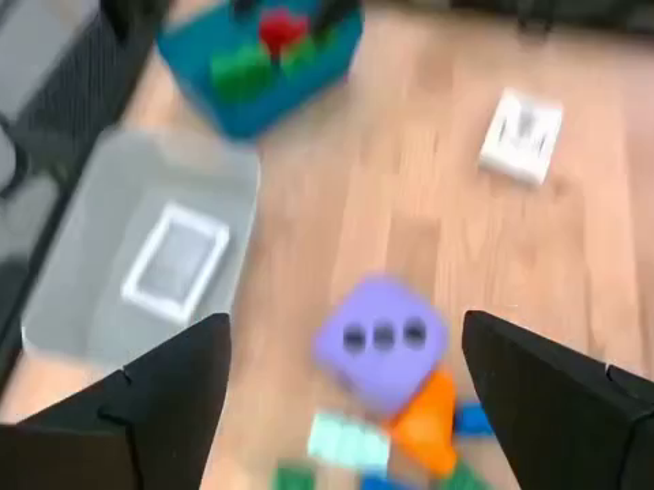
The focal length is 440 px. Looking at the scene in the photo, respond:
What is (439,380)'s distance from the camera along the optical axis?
0.342m

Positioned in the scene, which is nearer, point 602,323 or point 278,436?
point 278,436

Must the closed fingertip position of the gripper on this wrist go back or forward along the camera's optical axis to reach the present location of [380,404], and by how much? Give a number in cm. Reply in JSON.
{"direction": "forward", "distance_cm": 19.6}

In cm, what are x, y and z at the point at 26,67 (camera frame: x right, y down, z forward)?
(-109.8, -65.0, 154.4)

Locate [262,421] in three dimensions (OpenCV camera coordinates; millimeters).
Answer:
(-54, 145, 359)

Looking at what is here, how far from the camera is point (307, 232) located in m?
0.426

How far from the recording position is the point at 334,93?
1.608 feet

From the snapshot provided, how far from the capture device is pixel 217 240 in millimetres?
394

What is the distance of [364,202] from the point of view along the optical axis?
44.1 cm

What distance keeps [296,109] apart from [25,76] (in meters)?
1.563

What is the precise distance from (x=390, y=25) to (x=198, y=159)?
11.97 inches

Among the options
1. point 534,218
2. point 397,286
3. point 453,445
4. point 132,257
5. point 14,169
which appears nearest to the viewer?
point 397,286

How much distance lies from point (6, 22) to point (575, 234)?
6.777ft

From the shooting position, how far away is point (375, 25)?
531mm

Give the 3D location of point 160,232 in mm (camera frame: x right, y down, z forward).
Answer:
(-152, -12, 393)

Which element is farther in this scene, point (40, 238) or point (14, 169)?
point (14, 169)

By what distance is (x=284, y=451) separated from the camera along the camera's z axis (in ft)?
1.154

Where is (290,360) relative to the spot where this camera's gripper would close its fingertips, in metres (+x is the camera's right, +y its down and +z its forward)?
(-0.036, 0.079, 0.270)

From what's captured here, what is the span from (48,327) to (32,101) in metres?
0.670

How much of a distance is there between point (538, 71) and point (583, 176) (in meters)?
0.139

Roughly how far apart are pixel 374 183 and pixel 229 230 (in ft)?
0.505

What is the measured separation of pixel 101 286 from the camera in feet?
1.269

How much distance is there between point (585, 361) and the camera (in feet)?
0.254

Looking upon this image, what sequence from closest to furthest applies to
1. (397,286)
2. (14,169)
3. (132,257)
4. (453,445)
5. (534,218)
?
(397,286)
(453,445)
(132,257)
(534,218)
(14,169)

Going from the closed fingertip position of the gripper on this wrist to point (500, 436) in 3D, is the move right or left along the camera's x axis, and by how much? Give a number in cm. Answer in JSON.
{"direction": "right", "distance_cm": 3.1}

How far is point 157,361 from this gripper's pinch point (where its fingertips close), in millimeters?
48

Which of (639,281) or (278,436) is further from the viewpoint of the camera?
(639,281)
